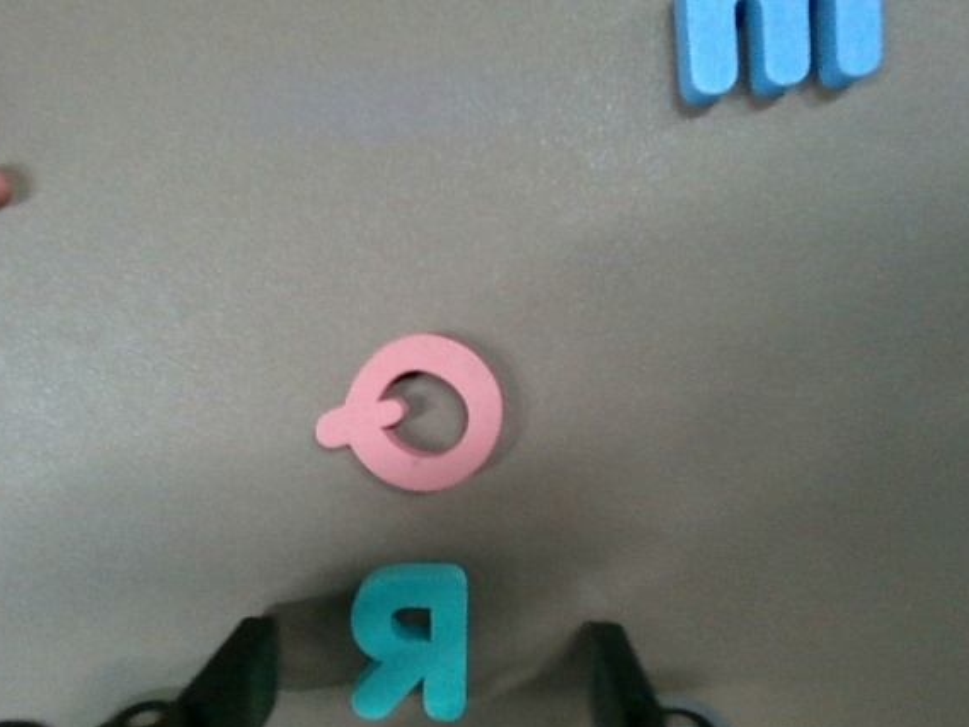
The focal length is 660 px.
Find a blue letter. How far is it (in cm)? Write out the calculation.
Position in the image: (409, 656)
Edge pixels: (409, 564), (409, 692)
Size in pixels = 692 − 564 = 128 px
Actual size ≈ 2.8 cm
Depth = focal length × actual size ÷ size in pixels = 660 × 2.8 ÷ 128 = 14.4 cm
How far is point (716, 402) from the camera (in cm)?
14.1
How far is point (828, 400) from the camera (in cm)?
14.0
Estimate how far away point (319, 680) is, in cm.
15.2
